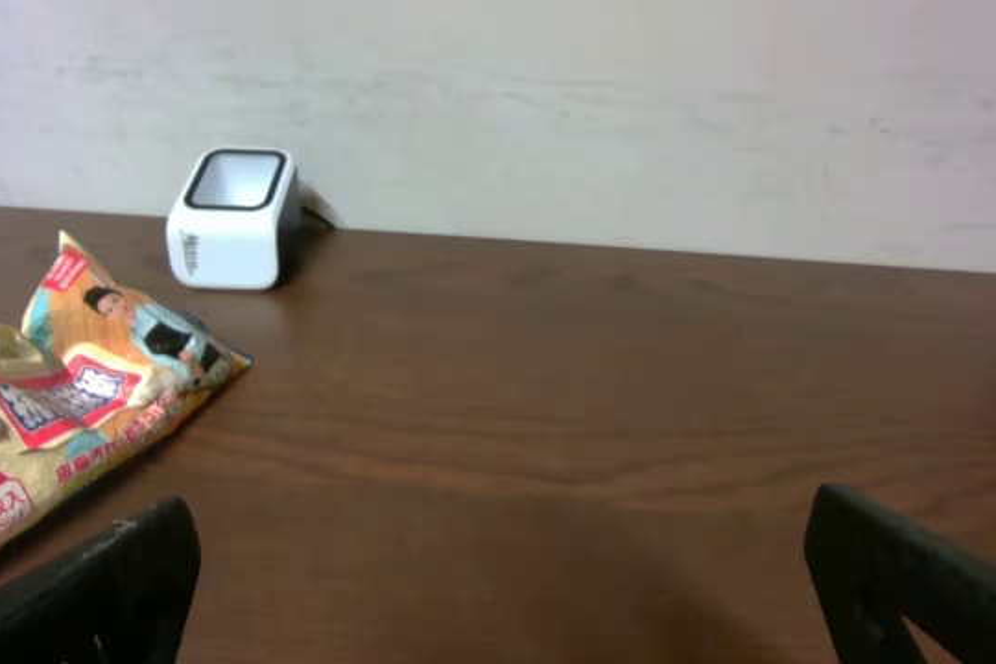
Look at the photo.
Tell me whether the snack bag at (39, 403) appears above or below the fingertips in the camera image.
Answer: above
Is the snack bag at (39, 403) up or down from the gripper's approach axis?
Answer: down
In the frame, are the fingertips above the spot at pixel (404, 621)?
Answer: yes
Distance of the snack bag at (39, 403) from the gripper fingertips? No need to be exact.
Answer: 30cm
